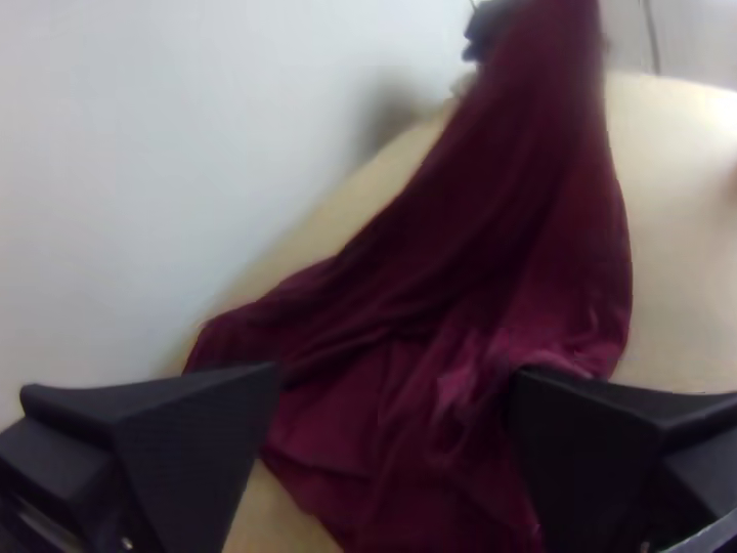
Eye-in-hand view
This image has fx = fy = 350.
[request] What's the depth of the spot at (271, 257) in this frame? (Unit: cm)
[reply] 55.3 cm
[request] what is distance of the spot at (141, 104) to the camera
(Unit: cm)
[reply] 45.0 cm
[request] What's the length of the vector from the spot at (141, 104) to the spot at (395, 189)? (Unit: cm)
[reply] 45.6 cm
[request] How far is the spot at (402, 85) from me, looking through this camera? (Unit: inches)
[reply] 31.8 in
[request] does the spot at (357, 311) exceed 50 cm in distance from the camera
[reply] no
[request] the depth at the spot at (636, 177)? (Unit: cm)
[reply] 32.6 cm
